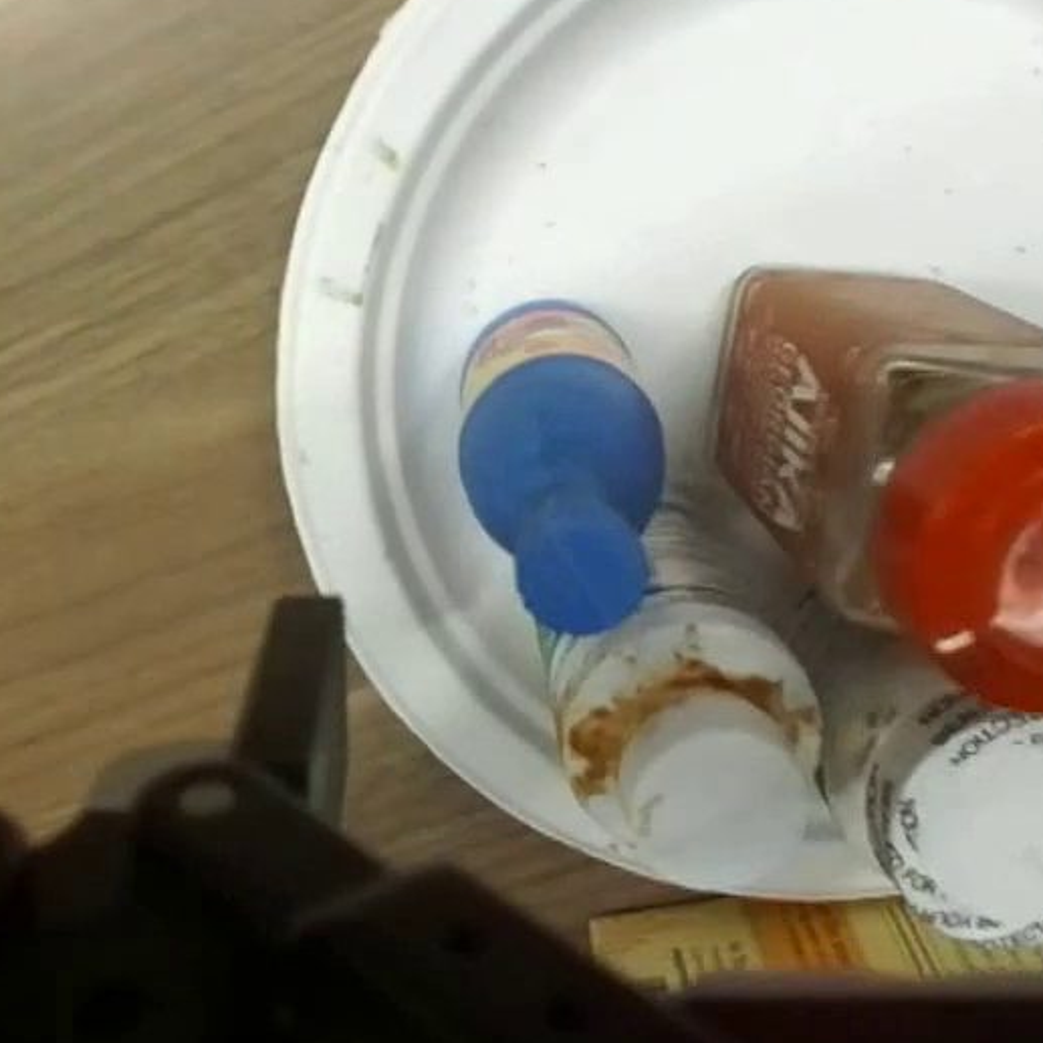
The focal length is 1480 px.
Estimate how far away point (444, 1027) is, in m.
0.08
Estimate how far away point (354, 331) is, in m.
0.27
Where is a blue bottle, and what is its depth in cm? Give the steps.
Pixel: (563, 440)
Opposite edges: (460, 468), (664, 468)
Apparent size = 664 - 460 = 204 px
Physical size ≈ 3.2 cm
Distance from the camera = focal length * physical size / apparent size = 1480 * 3.2 / 204 = 23.2 cm
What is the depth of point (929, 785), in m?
0.23
